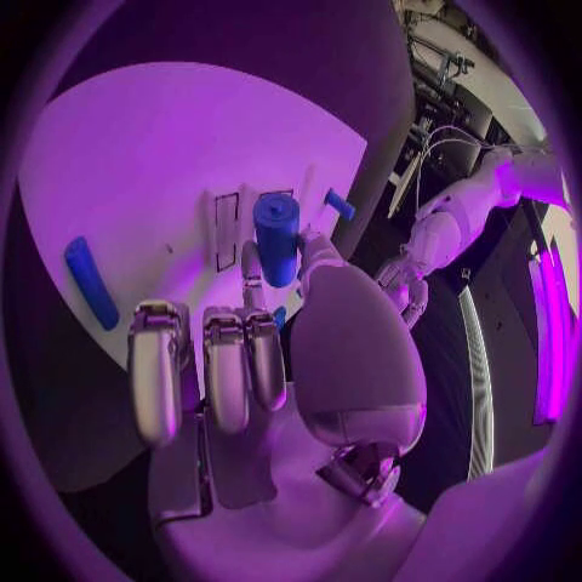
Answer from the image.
With the spot at (172, 150) set to zero depth, the spot at (401, 187) sits at 1.072 meters.
Looking at the spot at (389, 153) and the spot at (204, 304), the camera sits closer to the spot at (204, 304).
The z-distance from the camera to the spot at (214, 292) is 0.156 meters.
The distance of the spot at (172, 150) from the spot at (250, 234) is about 0.081 meters.
The scene depth at the spot at (250, 234) is 0.135 meters.
The image puts the spot at (327, 132) at a depth of 0.144 meters.
The estimated distance from the spot at (214, 292) to the spot at (401, 187) is 1.663 meters.
